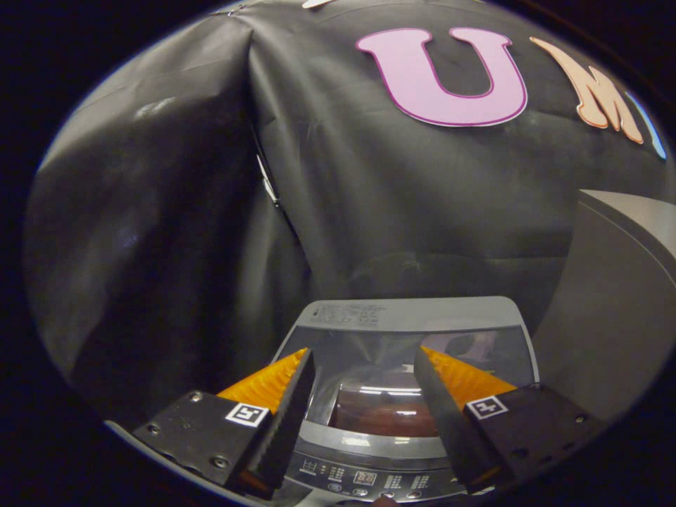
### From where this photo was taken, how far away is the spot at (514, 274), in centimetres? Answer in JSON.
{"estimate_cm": 24}

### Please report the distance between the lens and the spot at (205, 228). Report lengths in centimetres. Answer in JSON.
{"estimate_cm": 28}

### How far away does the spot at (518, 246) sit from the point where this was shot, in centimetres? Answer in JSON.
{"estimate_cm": 22}

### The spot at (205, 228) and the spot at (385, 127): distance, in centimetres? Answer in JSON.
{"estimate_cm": 27}

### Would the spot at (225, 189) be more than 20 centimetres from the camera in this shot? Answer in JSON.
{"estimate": true}

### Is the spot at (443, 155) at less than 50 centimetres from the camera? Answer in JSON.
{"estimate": true}

